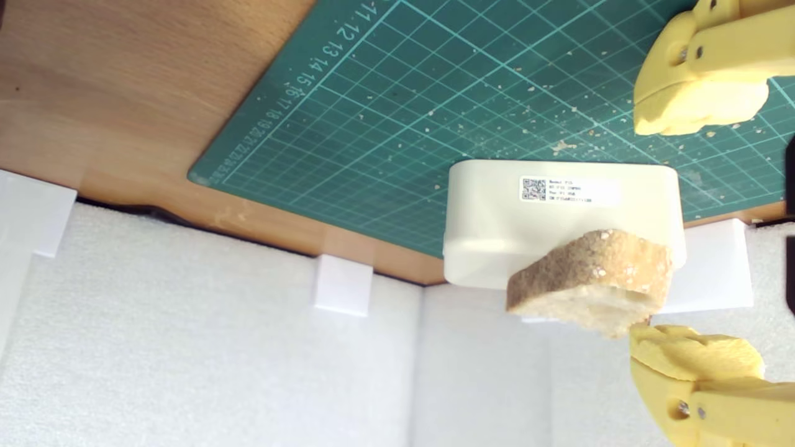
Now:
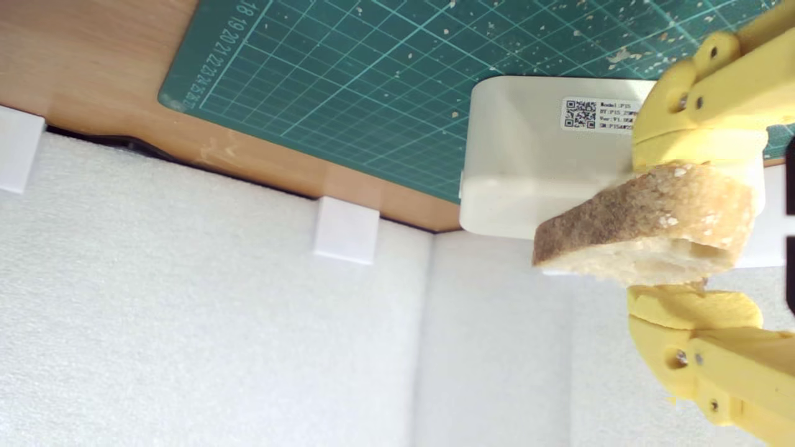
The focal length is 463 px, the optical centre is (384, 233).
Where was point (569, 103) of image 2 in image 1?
[525, 180]
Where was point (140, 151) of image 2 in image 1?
[161, 218]
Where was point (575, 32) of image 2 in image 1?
[523, 130]
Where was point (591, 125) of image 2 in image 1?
[543, 198]
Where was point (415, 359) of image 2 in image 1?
[409, 408]
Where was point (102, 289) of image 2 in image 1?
[121, 344]
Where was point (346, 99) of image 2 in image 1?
[348, 175]
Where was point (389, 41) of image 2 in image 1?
[383, 136]
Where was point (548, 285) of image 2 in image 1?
[527, 331]
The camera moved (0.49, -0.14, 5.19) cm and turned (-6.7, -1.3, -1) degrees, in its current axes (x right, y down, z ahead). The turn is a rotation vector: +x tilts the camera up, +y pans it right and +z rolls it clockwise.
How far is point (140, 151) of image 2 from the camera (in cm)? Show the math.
Same point in image 1: (161, 218)
Lens distortion: small
Without the rotation = (161, 218) rotated by (6.7, 1.3, 1) degrees = (172, 160)
Shift in x = 172 - 140 = 32 px
Pixels from centre = 172 - 384 = -212 px
Depth = (focal length * move right - pixels from centre * move ahead) / shift = (463 * 0.49 - (-212) * 5.19) / 32 = (226.87 - (-1100.28)) / 32 = 1327.15 / 32 = 41.5 cm
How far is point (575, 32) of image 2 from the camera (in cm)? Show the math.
Same point in image 1: (523, 130)
Lens distortion: small
Without the rotation = (523, 130) rotated by (6.7, 1.3, 1) degrees = (542, 73)
Shift in y = 73 - 32 = 41 px
Pixels from centre = 73 - 233 = -160 px
Depth = (focal length * move down - pixels from centre * move ahead) / shift = (463 * (-0.14) - (-160) * 5.19) / 41 = (-64.82 - (-830.4)) / 41 = 765.58 / 41 = 18.7 cm
